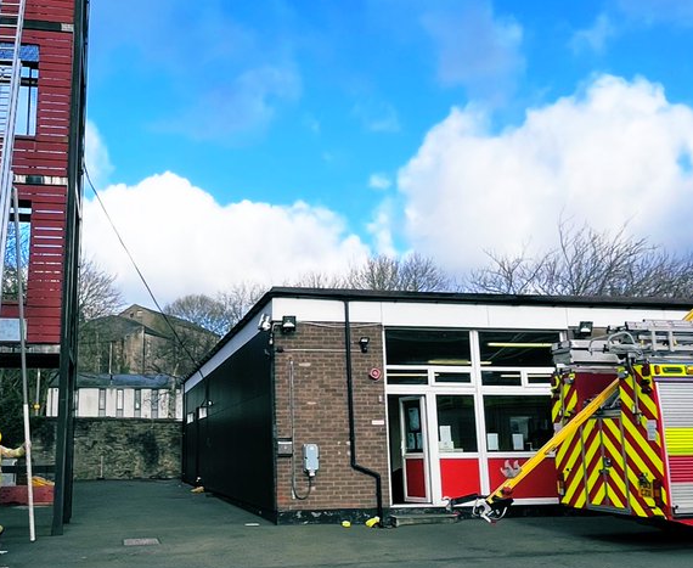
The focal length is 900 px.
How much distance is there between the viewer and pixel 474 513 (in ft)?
49.2

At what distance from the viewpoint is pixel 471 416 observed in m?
15.9

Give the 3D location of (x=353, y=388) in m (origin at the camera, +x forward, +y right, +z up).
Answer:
(15.24, 0.16, -1.69)

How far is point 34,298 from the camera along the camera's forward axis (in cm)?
1480

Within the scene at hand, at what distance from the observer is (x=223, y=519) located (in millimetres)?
16201

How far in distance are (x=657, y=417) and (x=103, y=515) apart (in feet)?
36.5

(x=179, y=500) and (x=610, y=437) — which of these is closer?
(x=610, y=437)

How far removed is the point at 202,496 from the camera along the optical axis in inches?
939

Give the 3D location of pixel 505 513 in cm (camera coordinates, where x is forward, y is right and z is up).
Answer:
(1492, 261, -370)

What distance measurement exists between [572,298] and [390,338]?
339 cm

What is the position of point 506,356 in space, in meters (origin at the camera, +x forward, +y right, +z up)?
(16.08, 2.87, -1.29)

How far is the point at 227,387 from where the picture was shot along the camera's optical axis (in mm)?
21459

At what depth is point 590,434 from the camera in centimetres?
1190

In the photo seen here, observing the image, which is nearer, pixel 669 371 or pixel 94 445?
pixel 669 371

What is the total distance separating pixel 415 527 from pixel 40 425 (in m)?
20.6

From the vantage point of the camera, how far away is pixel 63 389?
14002 mm

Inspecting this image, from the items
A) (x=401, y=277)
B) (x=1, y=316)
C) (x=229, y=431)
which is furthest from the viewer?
(x=401, y=277)

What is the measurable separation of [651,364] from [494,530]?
388cm

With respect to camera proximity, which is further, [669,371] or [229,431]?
[229,431]

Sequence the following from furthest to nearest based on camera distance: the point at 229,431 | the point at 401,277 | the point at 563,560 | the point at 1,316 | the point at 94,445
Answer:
the point at 401,277
the point at 94,445
the point at 229,431
the point at 1,316
the point at 563,560

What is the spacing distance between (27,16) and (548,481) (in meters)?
11.5

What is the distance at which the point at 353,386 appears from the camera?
50.0 ft

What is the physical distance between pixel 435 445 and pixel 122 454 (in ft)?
70.6
